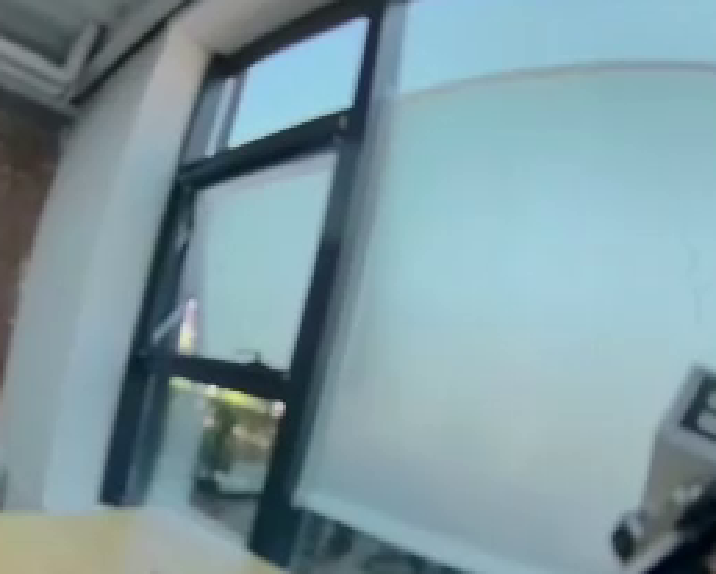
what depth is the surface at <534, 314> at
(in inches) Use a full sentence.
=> The surface at <534, 314> appears at a camera distance of 38.9 in.
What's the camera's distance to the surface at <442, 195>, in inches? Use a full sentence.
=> The estimated depth of the surface at <442, 195> from the camera is 47.8 in.
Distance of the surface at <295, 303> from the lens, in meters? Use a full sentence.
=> The distance from the camera to the surface at <295, 303> is 1.392 m.
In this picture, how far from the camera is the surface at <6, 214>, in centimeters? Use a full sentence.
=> The surface at <6, 214> appears at a camera distance of 207.3 cm.
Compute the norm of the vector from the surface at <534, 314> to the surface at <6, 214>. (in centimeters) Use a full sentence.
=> The distance of the surface at <534, 314> from the surface at <6, 214> is about 278.2 cm.
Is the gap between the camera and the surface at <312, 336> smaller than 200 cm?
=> Yes
